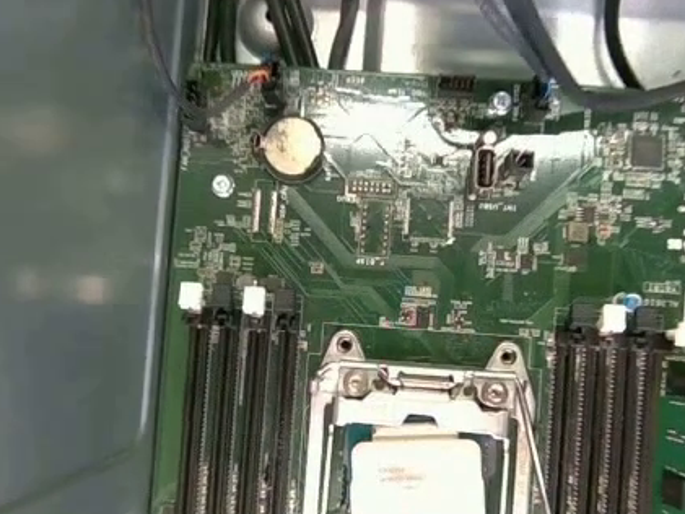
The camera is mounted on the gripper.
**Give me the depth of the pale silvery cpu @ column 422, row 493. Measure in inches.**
8 inches

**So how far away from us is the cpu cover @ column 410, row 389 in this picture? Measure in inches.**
8 inches

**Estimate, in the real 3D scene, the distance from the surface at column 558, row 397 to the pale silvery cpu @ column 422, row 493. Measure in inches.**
2 inches

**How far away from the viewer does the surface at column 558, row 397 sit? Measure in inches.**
8 inches

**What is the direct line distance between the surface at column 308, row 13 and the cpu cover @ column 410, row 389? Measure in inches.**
6 inches

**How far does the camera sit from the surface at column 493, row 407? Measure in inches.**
8 inches

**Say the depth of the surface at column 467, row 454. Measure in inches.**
8 inches

